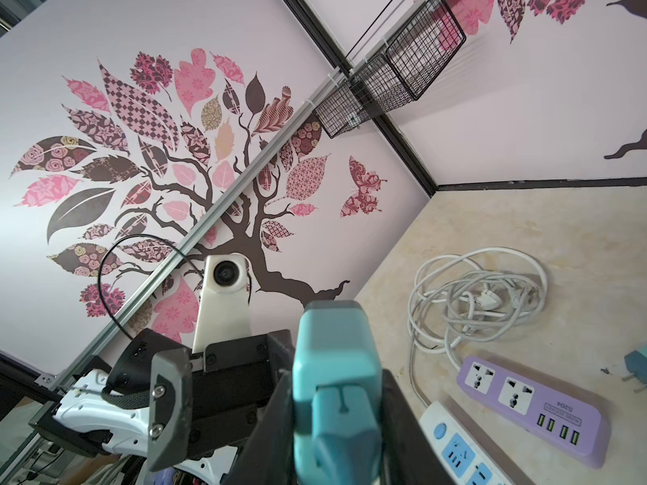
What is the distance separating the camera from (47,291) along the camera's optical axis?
64.4 centimetres

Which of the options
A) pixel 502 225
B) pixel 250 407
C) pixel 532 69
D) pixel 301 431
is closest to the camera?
pixel 301 431

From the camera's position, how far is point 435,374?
18.54 inches

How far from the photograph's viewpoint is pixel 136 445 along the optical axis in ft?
1.385

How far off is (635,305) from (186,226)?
839 mm

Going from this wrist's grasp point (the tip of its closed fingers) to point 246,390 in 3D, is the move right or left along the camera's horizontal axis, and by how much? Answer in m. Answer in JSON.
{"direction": "left", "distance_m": 0.066}

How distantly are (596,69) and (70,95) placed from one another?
984 mm

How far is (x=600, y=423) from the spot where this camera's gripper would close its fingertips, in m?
0.353

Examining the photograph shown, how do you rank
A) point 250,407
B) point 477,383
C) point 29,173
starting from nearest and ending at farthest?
point 250,407 → point 477,383 → point 29,173

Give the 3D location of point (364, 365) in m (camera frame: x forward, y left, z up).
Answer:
(0.079, -0.012, -0.033)

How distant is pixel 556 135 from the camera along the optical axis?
0.492 m

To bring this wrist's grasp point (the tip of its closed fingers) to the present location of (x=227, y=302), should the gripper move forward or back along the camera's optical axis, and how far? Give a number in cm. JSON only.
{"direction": "forward", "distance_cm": 15.7}

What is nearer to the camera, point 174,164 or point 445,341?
point 445,341

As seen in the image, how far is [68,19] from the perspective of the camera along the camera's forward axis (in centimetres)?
57.8

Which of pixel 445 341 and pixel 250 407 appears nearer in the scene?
pixel 250 407

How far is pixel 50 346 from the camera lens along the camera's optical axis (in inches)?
26.04

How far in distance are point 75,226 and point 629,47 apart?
104.3 centimetres

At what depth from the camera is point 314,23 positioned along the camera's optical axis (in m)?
0.700

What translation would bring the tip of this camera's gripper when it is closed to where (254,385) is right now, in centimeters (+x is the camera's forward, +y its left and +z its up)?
(13.6, 6.0, -6.4)

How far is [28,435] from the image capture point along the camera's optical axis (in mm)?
742

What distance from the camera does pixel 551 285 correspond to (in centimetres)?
41.6

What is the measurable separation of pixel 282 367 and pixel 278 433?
0.152 metres

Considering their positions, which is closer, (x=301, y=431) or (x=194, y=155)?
(x=301, y=431)

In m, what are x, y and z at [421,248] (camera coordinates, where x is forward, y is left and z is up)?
(0.719, -0.263, -0.014)

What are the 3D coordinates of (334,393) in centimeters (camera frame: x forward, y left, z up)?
(7.5, -0.3, -3.8)

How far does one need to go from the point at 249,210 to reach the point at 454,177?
23.80 inches

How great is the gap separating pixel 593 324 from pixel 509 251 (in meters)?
0.178
